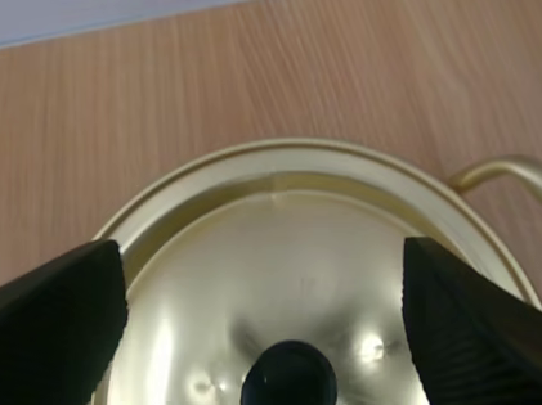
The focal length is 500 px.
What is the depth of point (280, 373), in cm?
13.6
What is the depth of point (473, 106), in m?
0.262
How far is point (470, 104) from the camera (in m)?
0.263
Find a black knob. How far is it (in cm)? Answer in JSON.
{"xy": [289, 388], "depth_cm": 13.5}
